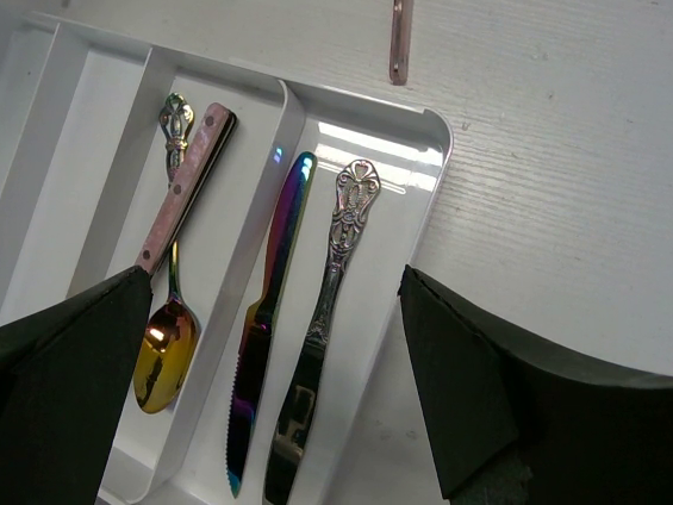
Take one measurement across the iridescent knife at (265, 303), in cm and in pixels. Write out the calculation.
True span: about 20.3 cm
Edges: (226, 472), (301, 155)
Apparent span = sqrt((301 - 226)^2 + (472 - 155)^2) = 326 px
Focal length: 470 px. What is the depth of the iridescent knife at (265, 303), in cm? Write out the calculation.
Depth = focal length * true span / apparent span = 470 * 20.3 / 326 = 29.3 cm
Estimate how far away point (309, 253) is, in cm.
28.7
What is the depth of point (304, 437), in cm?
27.8
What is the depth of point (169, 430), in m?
0.27
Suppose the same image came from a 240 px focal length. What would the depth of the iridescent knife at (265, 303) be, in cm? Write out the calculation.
Depth = focal length * true span / apparent span = 240 * 20.3 / 326 = 14.9 cm
